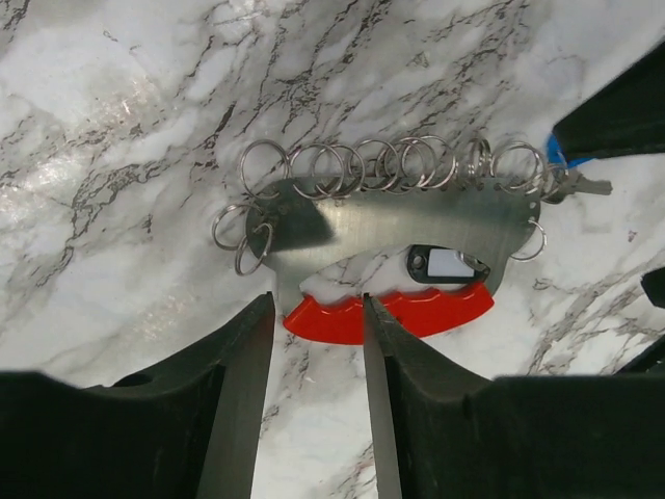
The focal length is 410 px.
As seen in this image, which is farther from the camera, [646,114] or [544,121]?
[544,121]

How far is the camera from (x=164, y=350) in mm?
185

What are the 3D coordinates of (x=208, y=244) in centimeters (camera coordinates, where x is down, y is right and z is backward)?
(-0.4, -5.4, -17.3)

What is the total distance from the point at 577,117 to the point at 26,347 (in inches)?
8.38

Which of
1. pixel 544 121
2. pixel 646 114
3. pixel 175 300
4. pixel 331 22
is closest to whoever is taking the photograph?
pixel 646 114

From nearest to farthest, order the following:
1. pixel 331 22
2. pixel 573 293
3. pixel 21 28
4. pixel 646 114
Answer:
1. pixel 646 114
2. pixel 21 28
3. pixel 331 22
4. pixel 573 293

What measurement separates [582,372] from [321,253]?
0.226 meters

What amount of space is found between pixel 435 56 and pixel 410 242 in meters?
0.084

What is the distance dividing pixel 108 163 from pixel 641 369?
388 mm

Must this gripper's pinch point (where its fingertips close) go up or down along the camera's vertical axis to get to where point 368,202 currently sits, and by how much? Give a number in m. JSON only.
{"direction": "up", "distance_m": 0.043}

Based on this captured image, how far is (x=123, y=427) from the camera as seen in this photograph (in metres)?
0.048

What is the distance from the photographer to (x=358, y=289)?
0.672ft

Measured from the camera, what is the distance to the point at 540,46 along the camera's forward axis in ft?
0.612

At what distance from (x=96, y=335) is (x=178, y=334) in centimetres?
3.3

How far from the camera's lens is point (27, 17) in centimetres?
12.9

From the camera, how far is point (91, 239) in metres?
0.158

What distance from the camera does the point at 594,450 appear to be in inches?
1.18

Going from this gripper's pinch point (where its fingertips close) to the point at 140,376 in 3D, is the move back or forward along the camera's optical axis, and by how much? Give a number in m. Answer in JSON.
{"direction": "back", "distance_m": 0.073}

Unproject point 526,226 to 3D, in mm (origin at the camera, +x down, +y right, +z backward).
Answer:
(-15, 104, -221)

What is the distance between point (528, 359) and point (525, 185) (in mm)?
121

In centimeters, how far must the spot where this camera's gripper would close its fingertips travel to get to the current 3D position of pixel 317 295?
5.0

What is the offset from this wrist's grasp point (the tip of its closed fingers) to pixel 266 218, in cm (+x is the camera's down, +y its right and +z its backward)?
(-3.4, -2.3, -2.7)

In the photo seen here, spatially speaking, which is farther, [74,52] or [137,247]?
[137,247]

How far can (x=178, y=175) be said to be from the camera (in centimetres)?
15.9

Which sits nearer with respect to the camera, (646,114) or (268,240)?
(646,114)

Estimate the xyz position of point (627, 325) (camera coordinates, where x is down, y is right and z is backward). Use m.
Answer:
(0.051, 0.207, -0.286)

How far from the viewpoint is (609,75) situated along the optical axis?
204 millimetres
